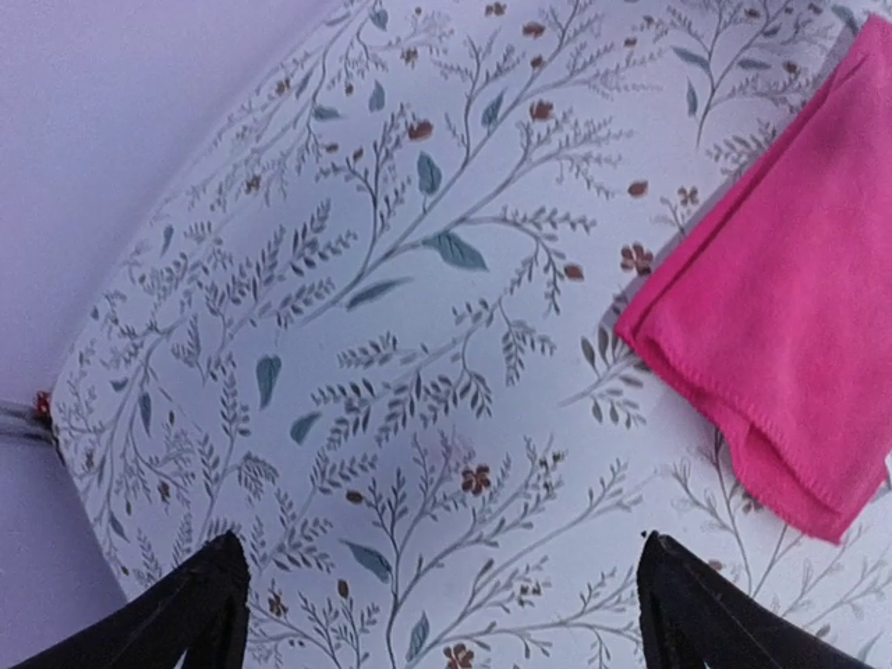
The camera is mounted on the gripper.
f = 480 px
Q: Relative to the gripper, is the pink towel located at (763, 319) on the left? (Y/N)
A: N
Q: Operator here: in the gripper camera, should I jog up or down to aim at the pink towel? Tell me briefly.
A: Should be up.
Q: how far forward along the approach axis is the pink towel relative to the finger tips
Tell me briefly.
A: 4.0 inches more.
